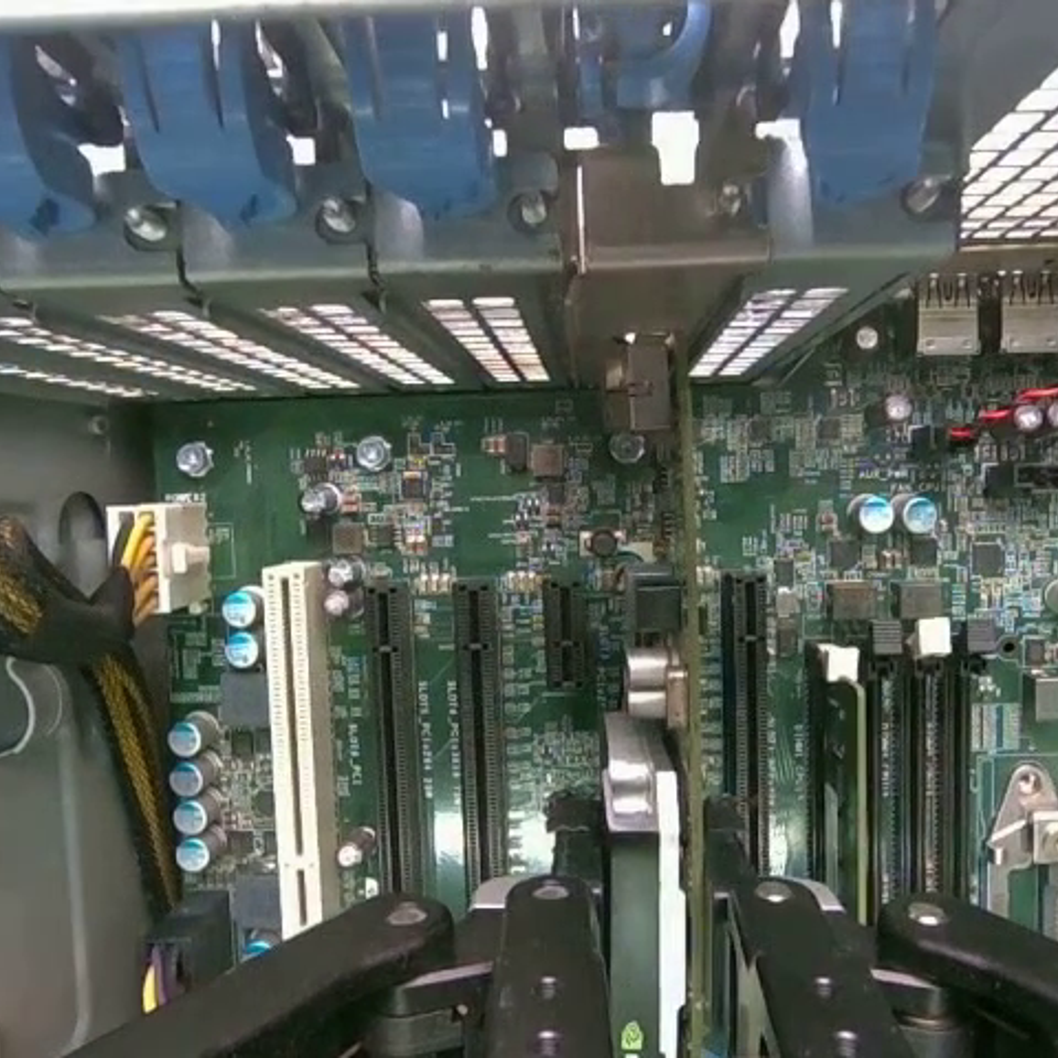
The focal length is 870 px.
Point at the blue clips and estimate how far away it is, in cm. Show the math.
Pixel: (413, 109)
Edge pixels: (356, 122), (481, 107)
Size in the image = sqrt((481 - 356)**2 + (122 - 107)**2) = 126 px
Physical size ~ 1.1 cm
Depth = focal length * physical size / size in the image = 870 * 1.1 / 126 = 7.6 cm
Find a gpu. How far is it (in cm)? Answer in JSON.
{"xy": [644, 814], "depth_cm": 13.3}
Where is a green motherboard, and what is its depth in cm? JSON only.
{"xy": [444, 474], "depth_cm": 20.1}
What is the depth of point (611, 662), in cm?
20.3
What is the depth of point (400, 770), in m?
0.203
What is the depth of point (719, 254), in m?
0.093
